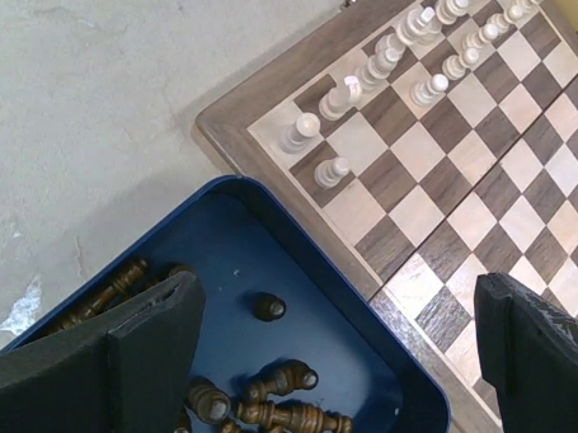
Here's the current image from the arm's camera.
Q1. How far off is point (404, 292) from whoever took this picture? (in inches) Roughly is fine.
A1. approximately 13 in

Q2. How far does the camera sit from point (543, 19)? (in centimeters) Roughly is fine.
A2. approximately 39 cm

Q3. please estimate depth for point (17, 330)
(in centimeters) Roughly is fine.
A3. approximately 29 cm

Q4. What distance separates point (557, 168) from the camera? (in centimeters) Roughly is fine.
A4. approximately 38 cm

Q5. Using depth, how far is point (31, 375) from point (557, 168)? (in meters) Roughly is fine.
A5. approximately 0.38 m

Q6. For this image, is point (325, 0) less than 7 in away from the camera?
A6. no

